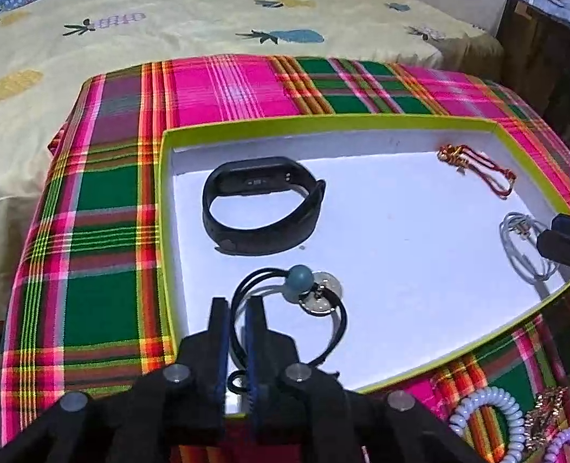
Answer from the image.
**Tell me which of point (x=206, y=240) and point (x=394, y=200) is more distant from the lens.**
Point (x=394, y=200).

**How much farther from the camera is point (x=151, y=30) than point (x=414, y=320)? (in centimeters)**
38.6 cm.

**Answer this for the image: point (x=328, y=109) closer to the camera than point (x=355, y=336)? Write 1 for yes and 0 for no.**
0

